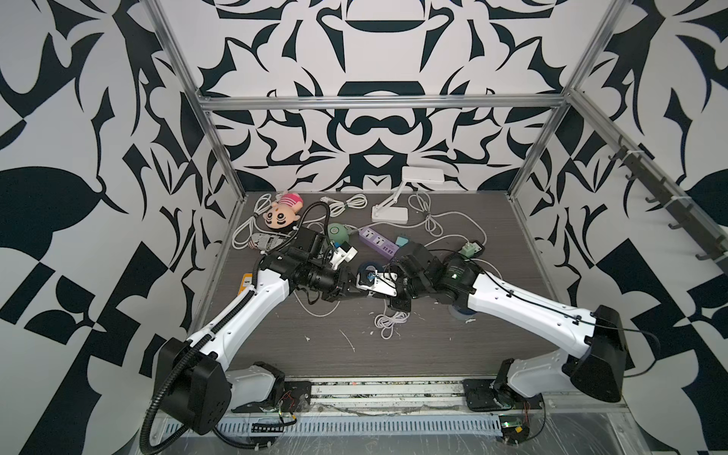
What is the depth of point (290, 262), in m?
0.574
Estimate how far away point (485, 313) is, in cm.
52.2
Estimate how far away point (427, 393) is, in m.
0.767
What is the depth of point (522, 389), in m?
0.625
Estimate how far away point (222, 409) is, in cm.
43.6
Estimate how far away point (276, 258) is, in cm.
57.9
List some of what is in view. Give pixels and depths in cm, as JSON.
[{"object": "cartoon head toy", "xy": [286, 207], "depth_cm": 106.8}]
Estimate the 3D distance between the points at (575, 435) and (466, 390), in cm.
26.0
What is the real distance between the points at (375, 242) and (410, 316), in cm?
28.5
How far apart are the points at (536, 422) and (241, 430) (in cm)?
73.5
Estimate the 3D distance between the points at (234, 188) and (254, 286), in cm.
82.0
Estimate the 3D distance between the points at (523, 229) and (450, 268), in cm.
76.5
